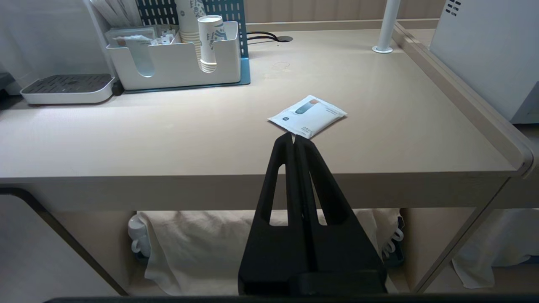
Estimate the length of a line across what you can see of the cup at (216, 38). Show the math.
Real size ≈ 5.8 cm
Endpoints: (200, 40), (226, 37)
Size in pixels = √((226 − 200)² + (40 − 37)²) = 26 px
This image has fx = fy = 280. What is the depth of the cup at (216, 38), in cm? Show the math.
Depth = focal length × real size ÷ size in pixels = 280 × 5.8 ÷ 26 = 62.5 cm
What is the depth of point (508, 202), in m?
0.492
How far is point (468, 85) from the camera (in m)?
0.589
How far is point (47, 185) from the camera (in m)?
0.479
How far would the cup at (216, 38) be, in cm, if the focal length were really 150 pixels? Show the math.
Depth = focal length × real size ÷ size in pixels = 150 × 5.8 ÷ 26 = 33.5 cm
